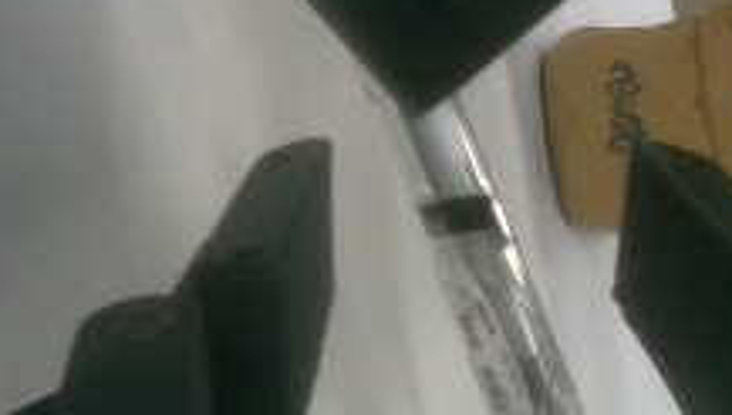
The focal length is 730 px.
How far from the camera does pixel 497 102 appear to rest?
9.47 inches

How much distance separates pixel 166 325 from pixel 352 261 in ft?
0.349

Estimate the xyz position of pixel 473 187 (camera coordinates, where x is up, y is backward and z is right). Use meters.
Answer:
(0.003, -0.101, 0.015)

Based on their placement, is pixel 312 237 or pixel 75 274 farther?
pixel 75 274

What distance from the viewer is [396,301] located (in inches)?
7.16

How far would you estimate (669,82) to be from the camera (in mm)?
236

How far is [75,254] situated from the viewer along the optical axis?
120 mm

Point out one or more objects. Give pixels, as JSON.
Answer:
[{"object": "tan holder", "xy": [642, 136]}]

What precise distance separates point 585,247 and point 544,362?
0.180 metres

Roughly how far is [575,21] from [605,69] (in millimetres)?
69

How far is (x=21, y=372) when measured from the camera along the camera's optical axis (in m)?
0.111

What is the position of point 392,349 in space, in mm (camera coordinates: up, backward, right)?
(-33, -177, 7)

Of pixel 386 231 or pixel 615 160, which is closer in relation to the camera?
pixel 386 231

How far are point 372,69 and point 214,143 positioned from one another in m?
0.065

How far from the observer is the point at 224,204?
14.5cm

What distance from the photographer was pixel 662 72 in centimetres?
23.8

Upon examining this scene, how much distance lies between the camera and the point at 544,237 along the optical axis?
0.824 feet

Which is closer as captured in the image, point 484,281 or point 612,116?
point 484,281
